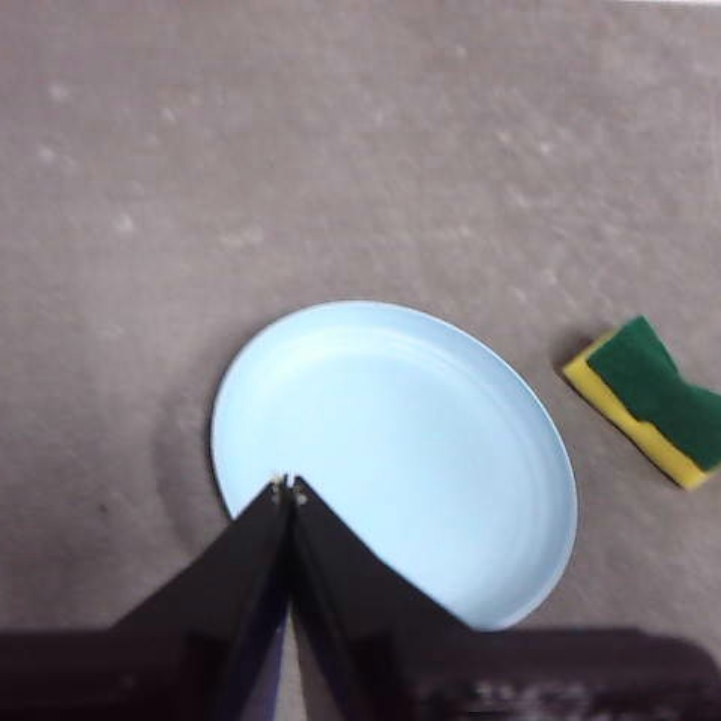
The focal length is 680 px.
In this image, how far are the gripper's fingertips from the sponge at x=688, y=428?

The gap is 0.377 m.

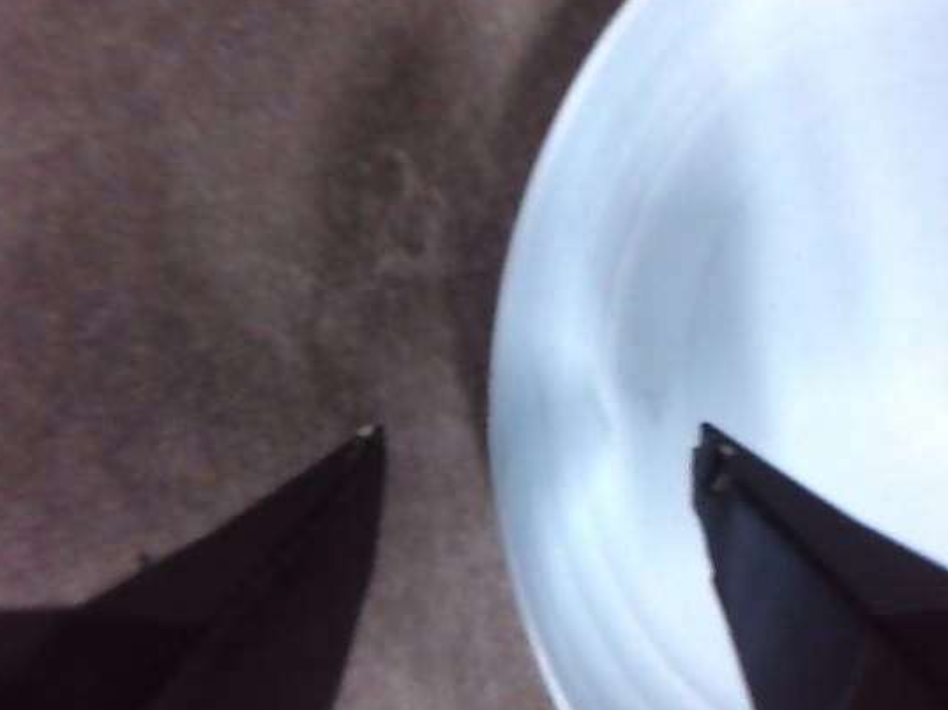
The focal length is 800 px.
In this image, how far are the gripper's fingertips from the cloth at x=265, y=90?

The gap is 0.076 m.

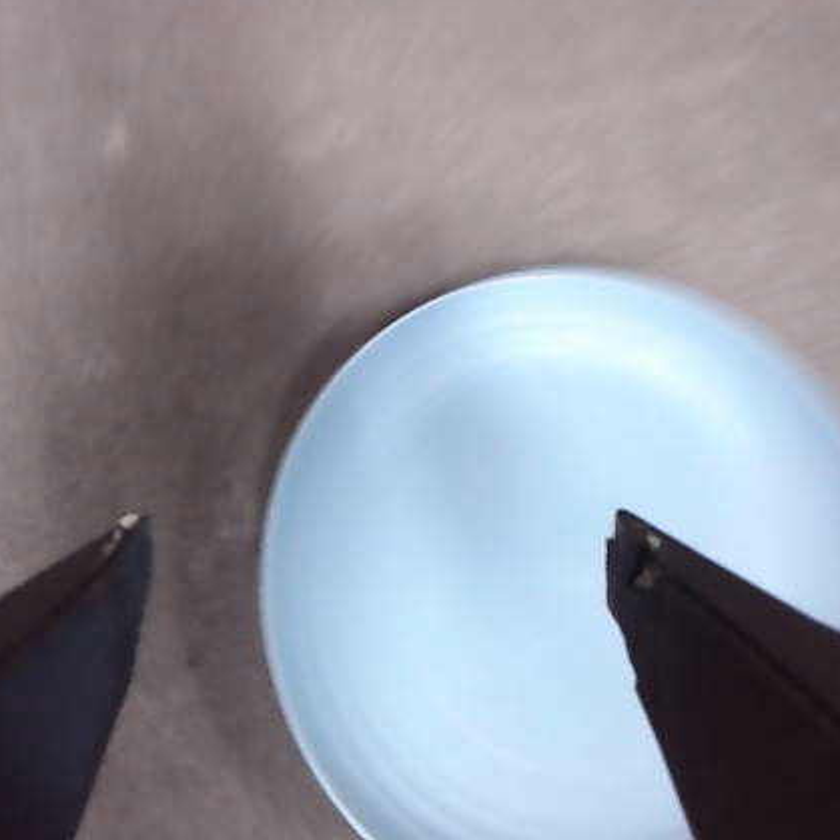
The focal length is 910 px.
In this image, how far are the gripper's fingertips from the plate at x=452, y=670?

The gap is 0.169 m.

